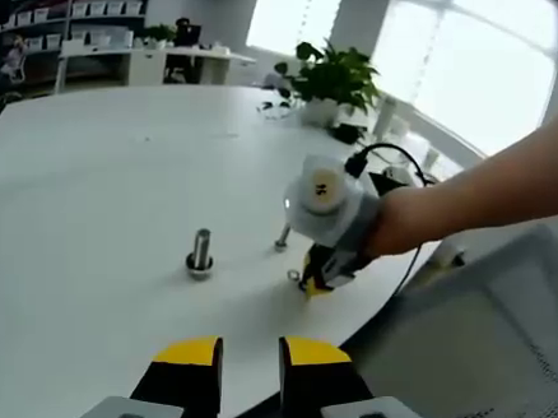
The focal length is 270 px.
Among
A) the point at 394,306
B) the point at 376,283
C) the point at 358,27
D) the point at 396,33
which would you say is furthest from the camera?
the point at 358,27

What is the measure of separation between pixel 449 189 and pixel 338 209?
108mm

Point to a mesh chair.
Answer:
[510, 366]

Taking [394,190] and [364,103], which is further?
[364,103]

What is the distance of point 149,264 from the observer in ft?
1.035

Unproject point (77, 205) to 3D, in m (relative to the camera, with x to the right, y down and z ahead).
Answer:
(-0.324, -0.008, 0.348)

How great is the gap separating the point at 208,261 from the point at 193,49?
352.2 centimetres

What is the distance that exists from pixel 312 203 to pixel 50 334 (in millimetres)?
302

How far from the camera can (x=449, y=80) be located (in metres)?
2.031

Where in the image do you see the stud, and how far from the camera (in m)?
(199, 251), 0.303 m

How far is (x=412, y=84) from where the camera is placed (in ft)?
7.541

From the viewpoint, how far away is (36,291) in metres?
0.215

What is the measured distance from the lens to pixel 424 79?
2.196m

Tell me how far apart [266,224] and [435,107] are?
259.5cm

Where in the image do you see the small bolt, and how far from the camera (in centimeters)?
(282,241), 41.0 centimeters

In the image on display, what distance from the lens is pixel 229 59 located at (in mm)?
3004

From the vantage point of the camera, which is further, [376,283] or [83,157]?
[83,157]

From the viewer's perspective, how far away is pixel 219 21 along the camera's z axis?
3.929 metres

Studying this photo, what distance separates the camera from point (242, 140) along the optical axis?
723 millimetres

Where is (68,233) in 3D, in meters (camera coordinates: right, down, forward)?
(-0.300, 0.034, 0.300)
